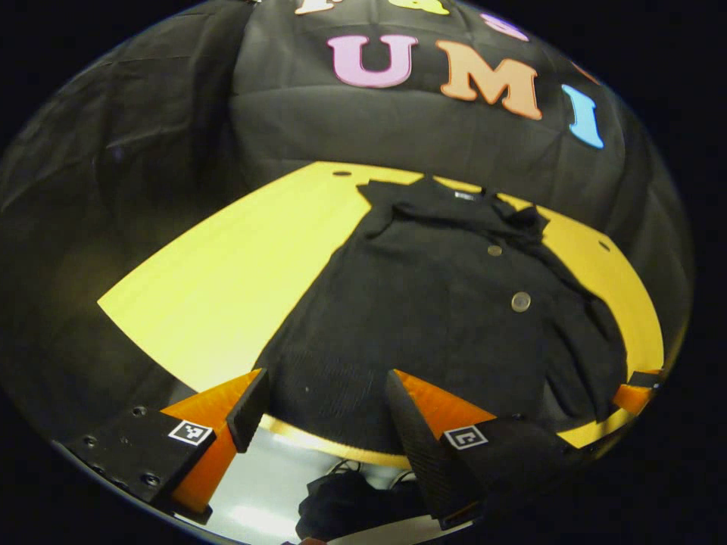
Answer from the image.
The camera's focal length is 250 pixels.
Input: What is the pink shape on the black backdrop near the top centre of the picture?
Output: A pink letter U
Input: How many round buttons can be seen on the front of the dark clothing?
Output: There are two round buttons.
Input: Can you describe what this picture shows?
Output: A wide-angle view from a gripper with orange and black fingers shows a dark garment laid out on a yellow surface, with colourful letters on a black backdrop behind it.
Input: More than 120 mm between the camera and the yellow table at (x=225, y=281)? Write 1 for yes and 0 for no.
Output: 1
